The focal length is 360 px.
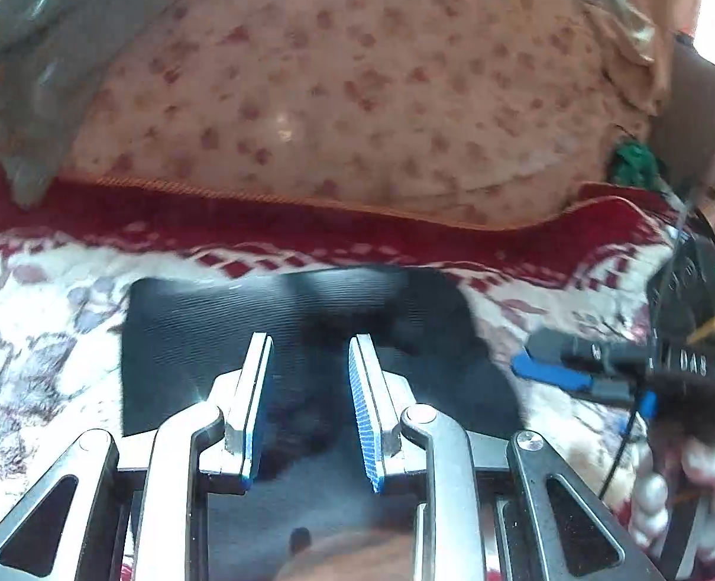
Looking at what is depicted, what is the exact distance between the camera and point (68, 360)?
0.634 feet

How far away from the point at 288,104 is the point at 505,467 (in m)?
0.434

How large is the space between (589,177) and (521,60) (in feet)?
0.842

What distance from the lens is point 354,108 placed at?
42.3 cm

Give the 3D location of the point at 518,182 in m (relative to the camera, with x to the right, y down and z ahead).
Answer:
(0.263, -0.165, 0.524)

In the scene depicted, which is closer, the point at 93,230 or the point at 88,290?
the point at 88,290

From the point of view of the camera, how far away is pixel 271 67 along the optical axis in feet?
1.236

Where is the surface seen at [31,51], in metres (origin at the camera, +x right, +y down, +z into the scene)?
(-0.401, -0.296, 0.237)

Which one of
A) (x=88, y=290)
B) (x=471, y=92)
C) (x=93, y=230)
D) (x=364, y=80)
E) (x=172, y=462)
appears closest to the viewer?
(x=172, y=462)

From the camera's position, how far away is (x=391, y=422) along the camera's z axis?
84 mm

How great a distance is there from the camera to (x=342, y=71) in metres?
0.406

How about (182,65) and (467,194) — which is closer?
(182,65)

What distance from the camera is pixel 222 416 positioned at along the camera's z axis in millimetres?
82

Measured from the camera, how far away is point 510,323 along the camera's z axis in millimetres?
365

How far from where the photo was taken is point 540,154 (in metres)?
0.530

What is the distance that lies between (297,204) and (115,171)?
0.764 feet

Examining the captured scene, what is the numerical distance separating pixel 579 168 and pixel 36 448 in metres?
0.809
